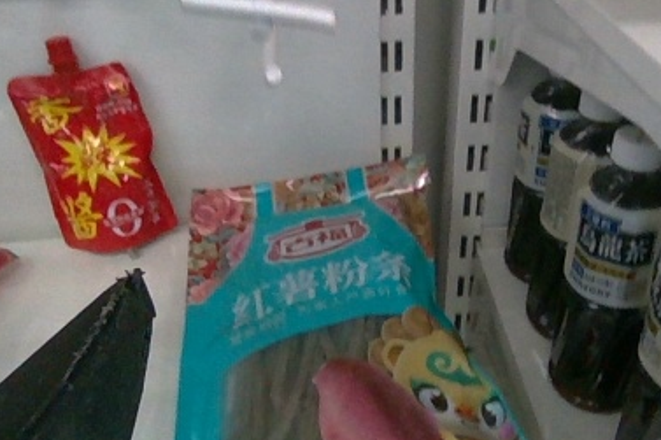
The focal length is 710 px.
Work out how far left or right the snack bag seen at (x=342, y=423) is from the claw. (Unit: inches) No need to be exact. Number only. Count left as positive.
+1

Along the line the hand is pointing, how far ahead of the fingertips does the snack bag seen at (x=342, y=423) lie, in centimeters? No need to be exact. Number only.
17

